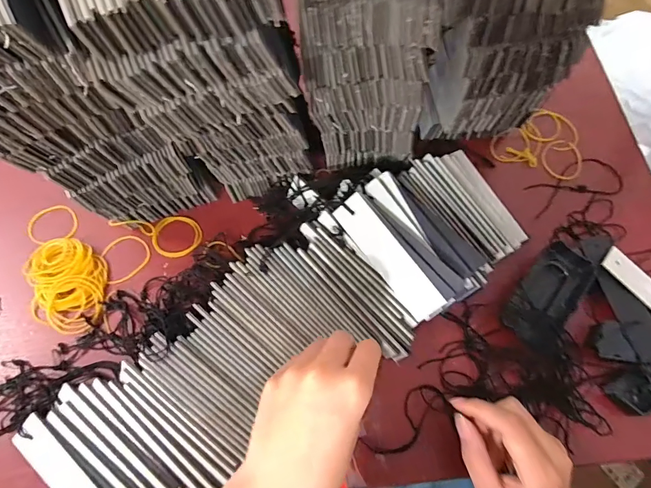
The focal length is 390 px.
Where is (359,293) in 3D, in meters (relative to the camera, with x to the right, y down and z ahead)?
(0.032, 0.045, 0.349)

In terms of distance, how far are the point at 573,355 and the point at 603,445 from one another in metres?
0.083

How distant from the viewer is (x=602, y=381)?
1.115 feet

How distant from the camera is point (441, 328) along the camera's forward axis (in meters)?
0.366

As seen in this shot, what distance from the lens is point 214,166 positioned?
362mm

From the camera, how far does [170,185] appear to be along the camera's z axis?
361 mm

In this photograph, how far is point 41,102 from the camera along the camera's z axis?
0.222 m

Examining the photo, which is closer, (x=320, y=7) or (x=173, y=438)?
(x=320, y=7)

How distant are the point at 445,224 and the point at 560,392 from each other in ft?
0.593

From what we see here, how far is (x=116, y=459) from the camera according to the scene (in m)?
0.310

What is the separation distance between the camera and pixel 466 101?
1.179ft

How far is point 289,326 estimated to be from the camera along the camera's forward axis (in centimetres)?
34.1

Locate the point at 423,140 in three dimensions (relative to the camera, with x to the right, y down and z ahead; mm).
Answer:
(119, -124, 457)

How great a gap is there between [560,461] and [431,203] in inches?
9.12

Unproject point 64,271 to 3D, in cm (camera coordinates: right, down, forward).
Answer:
(-24.5, 2.6, 37.6)

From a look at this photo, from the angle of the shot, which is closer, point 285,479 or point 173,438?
point 285,479

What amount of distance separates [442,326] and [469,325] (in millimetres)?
28

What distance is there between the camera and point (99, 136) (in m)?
0.281

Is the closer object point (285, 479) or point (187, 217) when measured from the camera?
point (285, 479)

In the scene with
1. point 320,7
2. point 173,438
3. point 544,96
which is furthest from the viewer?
point 544,96

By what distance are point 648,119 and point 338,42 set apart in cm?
40.8

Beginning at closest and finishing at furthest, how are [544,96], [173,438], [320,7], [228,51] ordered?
[228,51] < [320,7] < [173,438] < [544,96]
